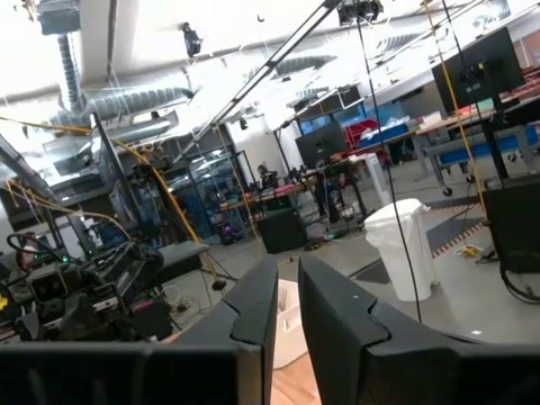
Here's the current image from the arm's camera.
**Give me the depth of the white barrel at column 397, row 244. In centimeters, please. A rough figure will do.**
approximately 233 centimeters

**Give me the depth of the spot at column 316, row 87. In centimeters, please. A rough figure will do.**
approximately 573 centimeters

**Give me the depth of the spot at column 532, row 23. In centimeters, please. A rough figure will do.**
approximately 394 centimeters

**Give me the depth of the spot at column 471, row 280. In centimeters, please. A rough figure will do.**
approximately 244 centimeters

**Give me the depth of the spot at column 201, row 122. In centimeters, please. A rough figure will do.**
approximately 557 centimeters

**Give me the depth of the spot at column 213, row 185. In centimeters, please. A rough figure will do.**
approximately 571 centimeters

